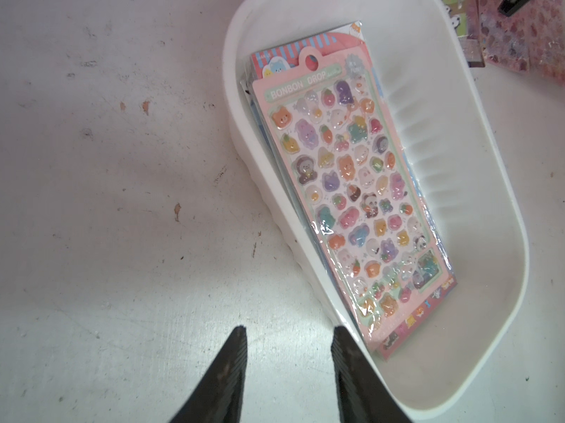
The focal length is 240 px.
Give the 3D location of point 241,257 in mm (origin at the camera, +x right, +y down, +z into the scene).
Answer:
(-29, 30, 166)

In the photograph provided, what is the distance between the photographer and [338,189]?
172 millimetres

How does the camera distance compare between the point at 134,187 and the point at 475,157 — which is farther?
the point at 475,157

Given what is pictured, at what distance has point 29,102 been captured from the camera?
0.424 ft

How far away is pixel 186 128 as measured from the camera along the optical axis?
6.12 inches

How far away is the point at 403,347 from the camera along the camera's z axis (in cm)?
18.6

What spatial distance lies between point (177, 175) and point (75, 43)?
87 mm

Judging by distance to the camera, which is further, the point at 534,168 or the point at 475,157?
the point at 534,168

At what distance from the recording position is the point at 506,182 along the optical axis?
16.8cm

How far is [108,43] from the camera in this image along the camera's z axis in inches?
5.58

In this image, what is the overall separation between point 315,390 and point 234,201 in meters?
0.15

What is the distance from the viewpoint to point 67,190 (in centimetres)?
13.4

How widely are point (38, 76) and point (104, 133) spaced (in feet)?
0.13

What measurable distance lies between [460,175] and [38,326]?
0.29m

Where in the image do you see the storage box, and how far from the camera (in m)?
(436, 153), 0.199 m

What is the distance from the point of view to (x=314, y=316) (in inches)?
7.27

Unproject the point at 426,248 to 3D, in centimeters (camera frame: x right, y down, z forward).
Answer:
(11.9, 2.9, 19.5)

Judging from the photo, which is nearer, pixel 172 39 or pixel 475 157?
pixel 172 39
